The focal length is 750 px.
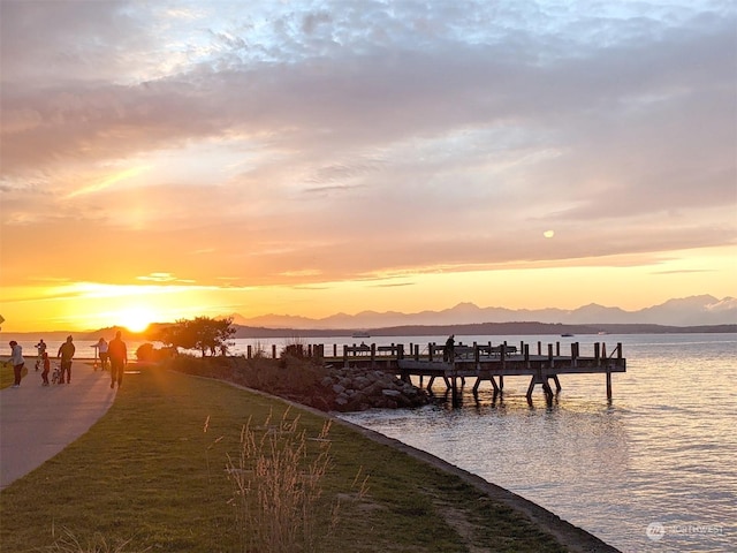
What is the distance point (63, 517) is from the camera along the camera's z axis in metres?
9.30

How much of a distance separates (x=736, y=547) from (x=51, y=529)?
12.2m

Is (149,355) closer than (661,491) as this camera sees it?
No

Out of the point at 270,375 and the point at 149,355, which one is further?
the point at 149,355

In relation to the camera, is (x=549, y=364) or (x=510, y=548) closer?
(x=510, y=548)

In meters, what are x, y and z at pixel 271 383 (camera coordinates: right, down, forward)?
(-5.38, 5.89, 41.28)

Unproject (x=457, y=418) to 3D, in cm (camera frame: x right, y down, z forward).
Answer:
(448, 714, 3747)

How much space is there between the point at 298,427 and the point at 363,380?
26.2 metres

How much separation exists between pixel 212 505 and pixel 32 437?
687 cm

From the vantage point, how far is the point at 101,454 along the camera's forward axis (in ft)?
43.8

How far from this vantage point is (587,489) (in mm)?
19266

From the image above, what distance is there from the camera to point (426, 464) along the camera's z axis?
1551 cm

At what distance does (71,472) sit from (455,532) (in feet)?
19.8

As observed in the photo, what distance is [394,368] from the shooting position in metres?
51.1

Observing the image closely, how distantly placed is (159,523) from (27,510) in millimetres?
1770

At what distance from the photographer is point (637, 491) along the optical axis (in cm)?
1925

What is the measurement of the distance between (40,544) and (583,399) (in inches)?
1768

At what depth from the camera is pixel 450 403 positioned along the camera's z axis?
150 feet

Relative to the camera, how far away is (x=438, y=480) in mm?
14055

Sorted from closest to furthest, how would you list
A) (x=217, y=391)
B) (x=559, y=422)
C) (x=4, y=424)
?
1. (x=4, y=424)
2. (x=217, y=391)
3. (x=559, y=422)

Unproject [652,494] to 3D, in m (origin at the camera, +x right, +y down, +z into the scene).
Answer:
(7.18, 5.52, 18.88)

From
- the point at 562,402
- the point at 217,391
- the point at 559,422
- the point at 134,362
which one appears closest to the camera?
the point at 217,391

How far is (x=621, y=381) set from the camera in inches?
2584
